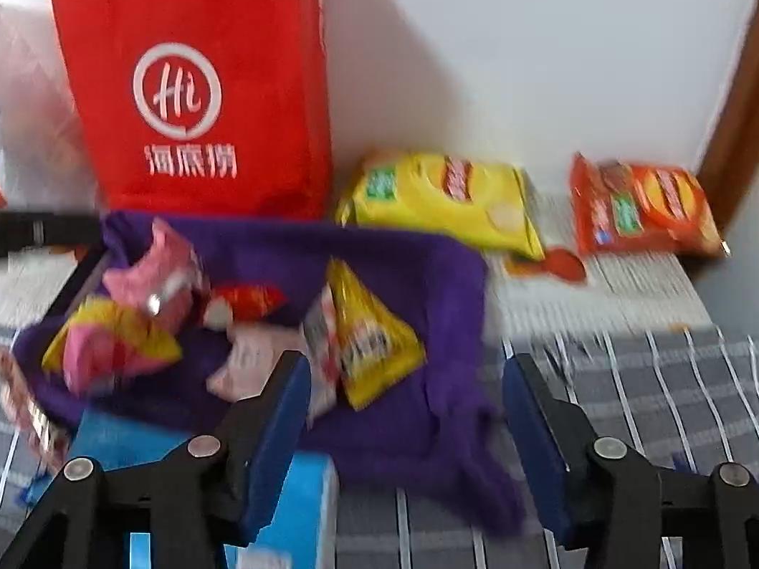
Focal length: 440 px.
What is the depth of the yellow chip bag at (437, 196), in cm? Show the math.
Real span ≈ 16.1 cm
Endpoints: (359, 182), (526, 213)
Span in pixels = √((526 - 359)² + (213 - 182)²) = 170 px
Distance from the camera = focal length × real span / span in pixels = 440 × 16.1 / 170 = 41.7 cm
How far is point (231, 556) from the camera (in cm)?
15.3
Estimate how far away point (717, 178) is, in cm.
44.9
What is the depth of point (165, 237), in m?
0.315
